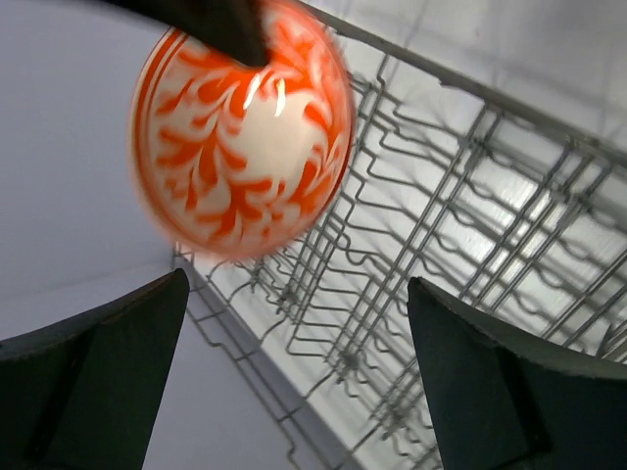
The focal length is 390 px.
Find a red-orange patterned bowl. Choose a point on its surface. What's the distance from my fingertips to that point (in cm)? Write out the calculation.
Where the fingertips would meet: at (296, 283), depth ≈ 14.9 cm
Red-orange patterned bowl: at (240, 149), depth ≈ 19.5 cm
Ahead = object depth - fingertip depth = 19.5 - 14.9 = 4.6 cm
Right of the fingertips ≈ -3.0 cm
Down from the fingertips ≈ -6.3 cm
Distance = sqrt(ahead^2 + right^2 + down^2) = sqrt(4.6^2 + (-3.0)^2 + (-6.3)^2) = 8.4 cm
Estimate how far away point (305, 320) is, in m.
0.524
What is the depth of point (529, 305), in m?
0.315
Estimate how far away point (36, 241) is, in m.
0.590
